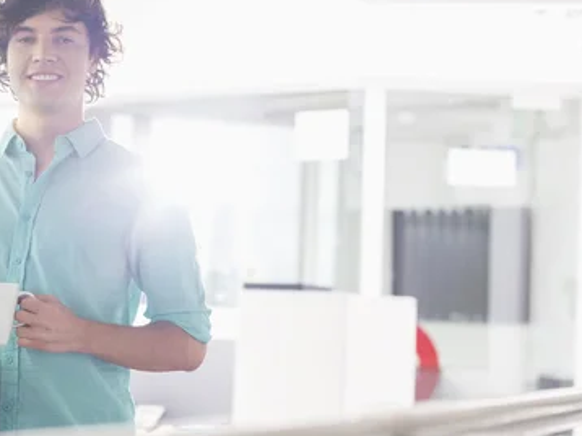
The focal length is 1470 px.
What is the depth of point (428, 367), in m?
4.846
